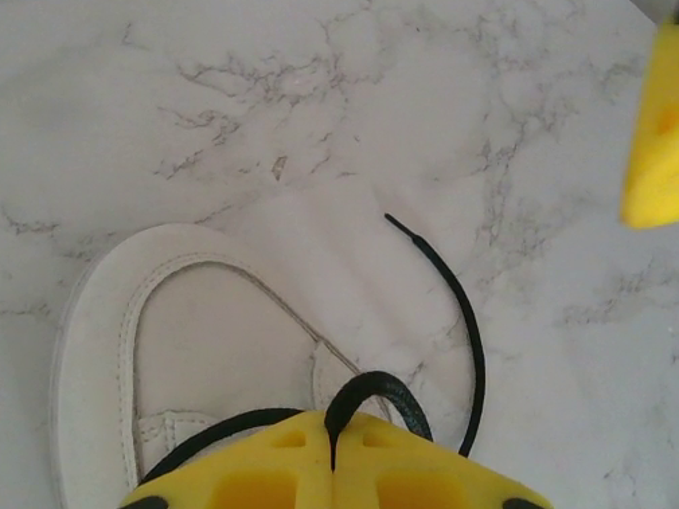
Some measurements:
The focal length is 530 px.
I'd like the distance from the camera to pixel (16,171).
[A] 28.7 cm
[B] 18.6 cm
B
What's the z-distance of the shoe seen at (210,348) from the camera?
[A] 22.7 cm
[B] 13.9 cm
B
I want the one farther from the camera, pixel (592,165) or pixel (227,200).
[A] pixel (227,200)
[B] pixel (592,165)
B
Please report the distance between the lens and pixel (487,181).
[A] 29.2 cm
[B] 60.0 cm
[C] 14.2 cm
A
Depth of pixel (281,44) from the viewer?
[A] 5.9 cm
[B] 27.3 cm
[C] 12.7 cm
[D] 58.4 cm
B
What depth does the camera see pixel (499,410) at?
[A] 22.7 cm
[B] 11.3 cm
A
How far apart, point to point, are pixel (619,407) and pixel (499,410)?
[A] 16.2 cm
[B] 7.5 cm
[C] 3.5 cm
B
How much is the distance from the shoe seen at (210,348) to pixel (487,181)?
[A] 9.8 cm
[B] 20.2 cm
[C] 42.0 cm
B
